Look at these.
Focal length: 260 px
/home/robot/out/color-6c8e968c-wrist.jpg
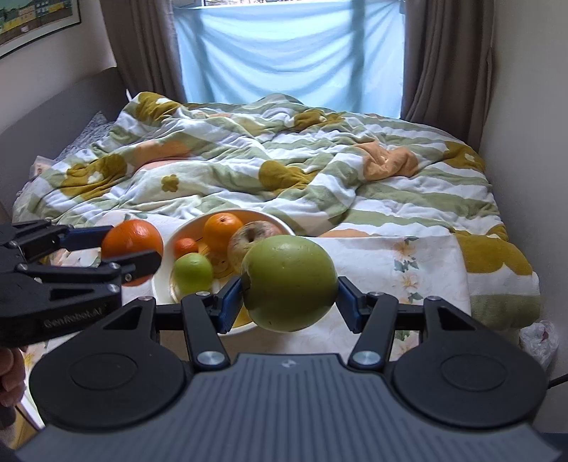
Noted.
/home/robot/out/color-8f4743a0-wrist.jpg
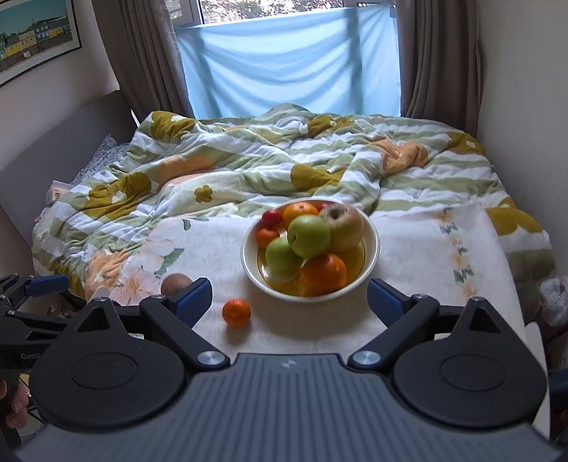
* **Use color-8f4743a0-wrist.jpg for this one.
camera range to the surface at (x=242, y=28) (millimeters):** 1226
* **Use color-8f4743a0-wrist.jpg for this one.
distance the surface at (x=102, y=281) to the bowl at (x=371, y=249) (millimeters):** 773
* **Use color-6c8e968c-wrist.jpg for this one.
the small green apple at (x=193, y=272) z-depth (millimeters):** 292
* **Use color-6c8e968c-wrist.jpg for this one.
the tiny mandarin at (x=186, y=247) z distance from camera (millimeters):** 338
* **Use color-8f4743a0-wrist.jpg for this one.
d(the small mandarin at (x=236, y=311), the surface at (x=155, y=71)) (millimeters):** 1528
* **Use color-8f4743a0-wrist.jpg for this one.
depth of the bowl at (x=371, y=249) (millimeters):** 358
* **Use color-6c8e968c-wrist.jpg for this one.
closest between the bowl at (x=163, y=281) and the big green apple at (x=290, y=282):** big green apple
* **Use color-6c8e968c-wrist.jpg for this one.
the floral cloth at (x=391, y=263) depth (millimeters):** 341
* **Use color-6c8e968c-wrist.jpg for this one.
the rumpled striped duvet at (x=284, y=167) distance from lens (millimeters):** 768
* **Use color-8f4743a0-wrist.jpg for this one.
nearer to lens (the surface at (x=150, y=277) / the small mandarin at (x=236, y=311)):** small mandarin at (x=236, y=311)
